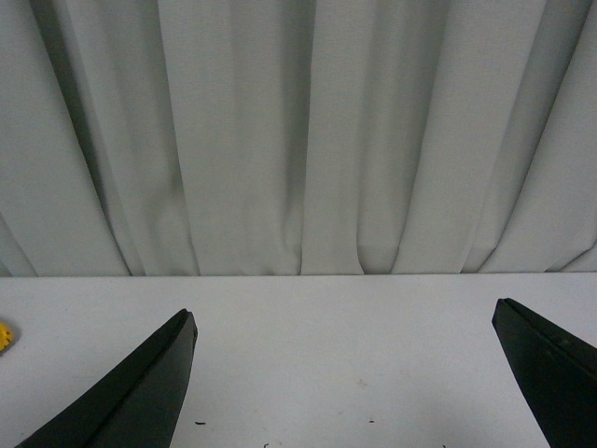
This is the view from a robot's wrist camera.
distance from the surface at (166, 82) to the surface at (229, 29) (cm) = 9
distance from the surface at (97, 337) to the surface at (508, 161) (cm) = 50
distance from the surface at (48, 93) to the surface at (58, 366) (cm) = 28
camera depth of the surface at (166, 82) (cm) = 36
the surface at (97, 337) camera depth (cm) = 43
